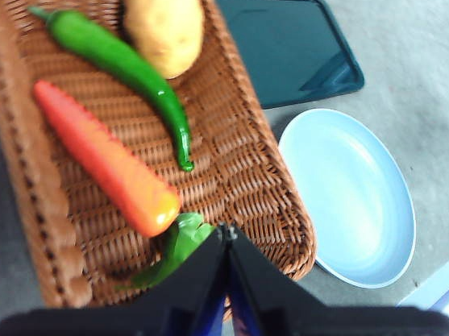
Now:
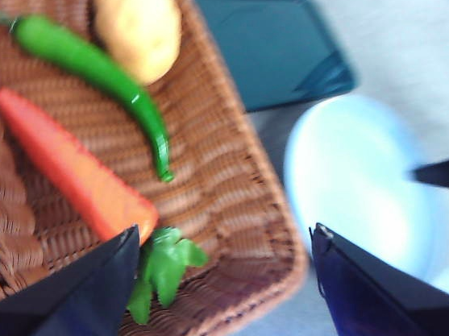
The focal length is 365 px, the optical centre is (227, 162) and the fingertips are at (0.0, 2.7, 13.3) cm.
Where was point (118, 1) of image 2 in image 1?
out of view
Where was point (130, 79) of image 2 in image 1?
[155, 73]
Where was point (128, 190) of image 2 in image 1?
[156, 177]
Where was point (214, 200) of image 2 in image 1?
[229, 189]
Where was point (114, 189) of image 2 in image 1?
[143, 176]
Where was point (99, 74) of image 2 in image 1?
[128, 68]
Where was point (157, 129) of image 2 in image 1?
[179, 121]
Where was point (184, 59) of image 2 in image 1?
[204, 56]
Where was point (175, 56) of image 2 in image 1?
[197, 53]
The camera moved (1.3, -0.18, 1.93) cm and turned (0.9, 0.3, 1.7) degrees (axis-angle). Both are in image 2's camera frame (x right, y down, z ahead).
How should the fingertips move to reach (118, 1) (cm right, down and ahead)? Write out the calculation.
In image 1: out of view, so can't triangulate
Depth ~ 27.1 cm
Right of the camera = (x - centre x) * depth / focal length = (118 - 227) * 27.1 / 365 = -8.1 cm
Down from the camera = (y - centre y) * depth / focal length = (1 - 162) * 27.1 / 365 = -12.0 cm
Offset = (right, down, depth) - fingertips = (-8.1, -12.0, 27.1) - (0.0, 2.7, 13.3) = (-8.1, -14.7, 13.8) cm
Between the fingers? no
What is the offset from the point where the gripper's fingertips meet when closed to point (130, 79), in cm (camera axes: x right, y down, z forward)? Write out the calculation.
In image 1: (155, 73)
Lens distortion: small
With the camera's turn undone = (155, 73) rotated by (-0.9, -0.3, -1.7) degrees = (151, 81)
Parallax in x = 151 - 130 = 21 px
Pixels from centre = 151 - 227 = -76 px
Depth = (focal length * move right - pixels from centre * move ahead) / parallax = (365 * 1.3 - (-76) * 1.93) / 21 = (474.5 - (-146.68)) / 21 = 621.18 / 21 = 29.6 cm
Right of the camera = (x - centre x) * depth / focal length = (130 - 227) * 29.6 / 365 = -7.9 cm
Down from the camera = (y - centre y) * depth / focal length = (79 - 162) * 29.6 / 365 = -6.7 cm
Offset = (right, down, depth) - fingertips = (-7.9, -6.7, 29.6) - (0.0, 2.7, 13.3) = (-7.9, -9.4, 16.3) cm
Between the fingers? no
